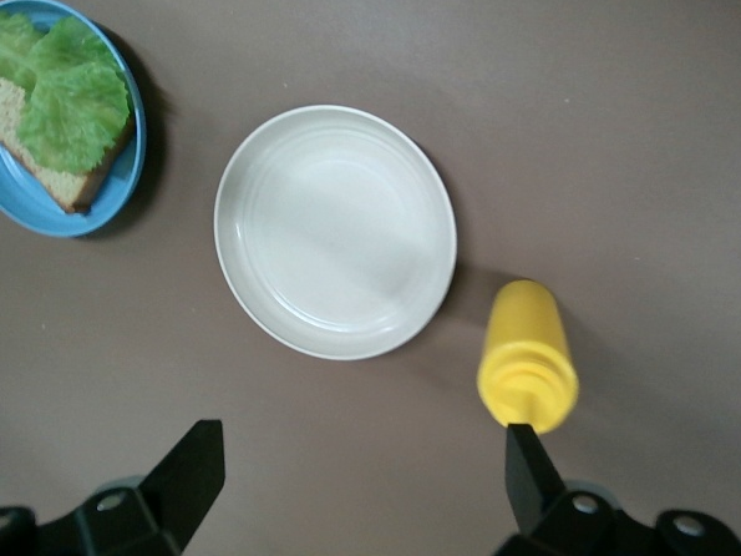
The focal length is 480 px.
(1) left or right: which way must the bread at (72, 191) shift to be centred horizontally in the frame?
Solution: Right.
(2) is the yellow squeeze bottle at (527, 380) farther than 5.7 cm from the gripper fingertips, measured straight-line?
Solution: Yep.
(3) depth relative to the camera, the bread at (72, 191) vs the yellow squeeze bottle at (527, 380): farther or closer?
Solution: Farther.
